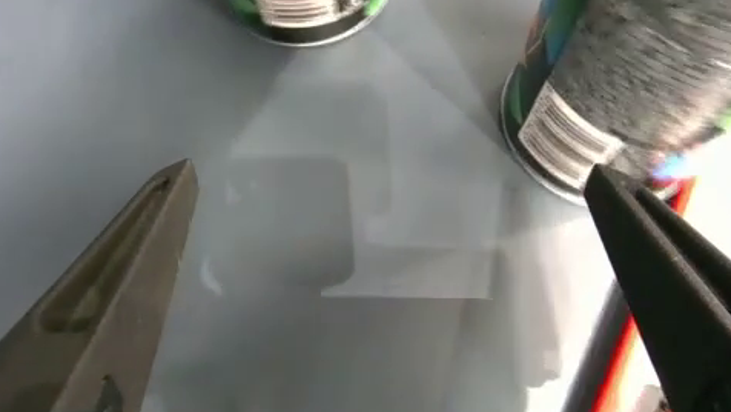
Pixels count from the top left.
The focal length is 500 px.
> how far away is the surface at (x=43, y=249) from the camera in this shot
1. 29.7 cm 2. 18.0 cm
2
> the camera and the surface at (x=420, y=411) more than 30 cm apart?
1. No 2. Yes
1
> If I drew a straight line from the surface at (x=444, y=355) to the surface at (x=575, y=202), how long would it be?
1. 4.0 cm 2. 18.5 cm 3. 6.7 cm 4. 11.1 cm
3
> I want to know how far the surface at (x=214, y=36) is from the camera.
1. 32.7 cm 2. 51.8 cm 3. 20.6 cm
3
